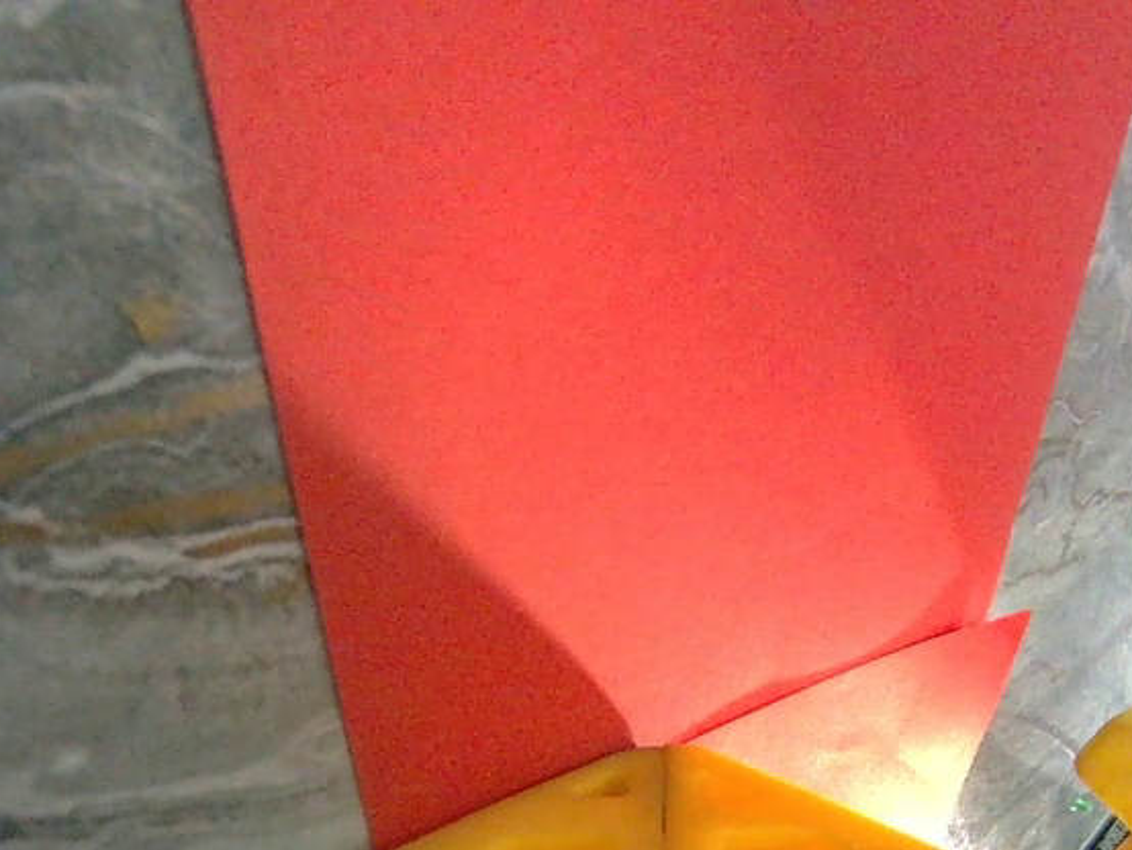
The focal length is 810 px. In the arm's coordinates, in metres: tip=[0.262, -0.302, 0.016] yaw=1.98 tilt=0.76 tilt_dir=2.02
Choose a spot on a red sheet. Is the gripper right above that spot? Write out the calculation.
Red sheet: pixel (667, 307)
Going straight down, the gripper lands at: (645, 782)
Error right in the picture ≈ 0.001 m
Error up in the picture ≈ 0.056 m
Picture right, in the arm's axes = (cos(yaw), sin(yaw)) = (cos(1.98), sin(1.98)) = (-0.398, 0.917)
Picture up, in the arm's axes = (-sin(yaw), cos(yaw)) = (-0.917, -0.398)
Move = error right × picture right + error up × picture up = 0.001 × (-0.398, 0.917) + 0.056 × (-0.917, -0.398) = (-0.052, -0.021) m
Target = tip + move = (0.262, -0.302) + (-0.052, -0.021) = (0.210, -0.323) m
Distance to move = √((-0.052)² + (-0.021)²) = 0.056 m
Lined up (within 0.02 m)? 0.056 ≥ 0.02, so no
